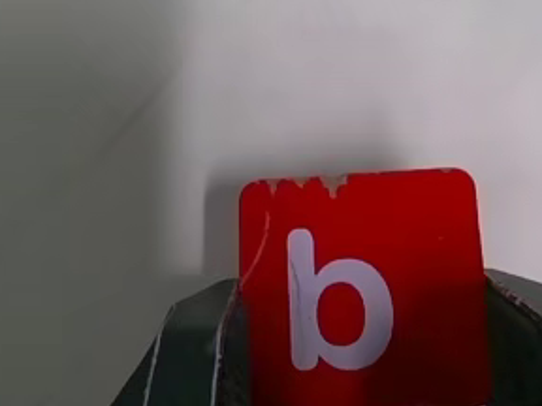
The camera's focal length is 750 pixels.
Which of the spot at x=228, y=76 or the spot at x=255, y=245 is the shorter distance from the camera?
1) the spot at x=255, y=245
2) the spot at x=228, y=76
1

Range to the spot at x=529, y=311?
1) 0.036 m
2) 0.017 m
3) 0.078 m
4) 0.171 m
3

Please tell me the depth of the spot at x=358, y=314 as seen from the camera.
1) 0.021 m
2) 0.044 m
3) 0.010 m
4) 0.092 m
4

Guess how far the spot at x=533, y=162 is from the lens.
1) 0.031 m
2) 0.016 m
3) 0.123 m
4) 0.062 m
3

Tell me how far into the scene the spot at x=221, y=96 sits, measured from the camera.
1) 0.229 m
2) 0.124 m
3) 0.424 m
2

How much distance separates the camera from the spot at x=503, y=149?
1) 0.056 m
2) 0.123 m
3) 0.083 m
2

Length of the straight line joining the spot at x=533, y=162 and the spot at x=358, y=314?
1) 0.101 m
2) 0.050 m
2

